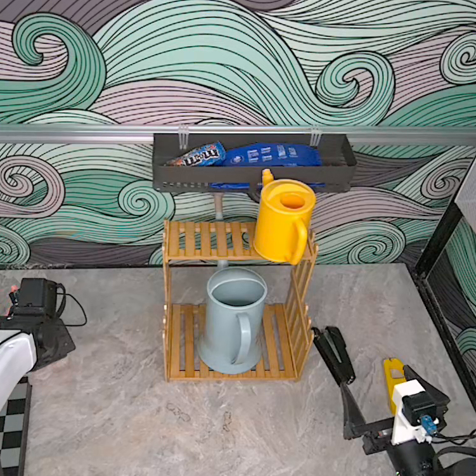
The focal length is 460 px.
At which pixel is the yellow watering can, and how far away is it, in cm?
(280, 235), 79.2 cm
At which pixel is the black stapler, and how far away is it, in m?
(331, 345), 1.054 m
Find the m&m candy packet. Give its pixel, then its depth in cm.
(213, 155), 93.2 cm
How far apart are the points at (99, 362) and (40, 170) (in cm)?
46.3
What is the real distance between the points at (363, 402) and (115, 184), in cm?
74.5
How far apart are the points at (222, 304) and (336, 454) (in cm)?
37.5
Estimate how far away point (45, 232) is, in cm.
118.0
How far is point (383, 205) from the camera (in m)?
1.137
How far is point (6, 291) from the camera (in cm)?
118.7
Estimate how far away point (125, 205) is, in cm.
114.2
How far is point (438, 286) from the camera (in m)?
1.223
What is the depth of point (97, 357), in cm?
106.2
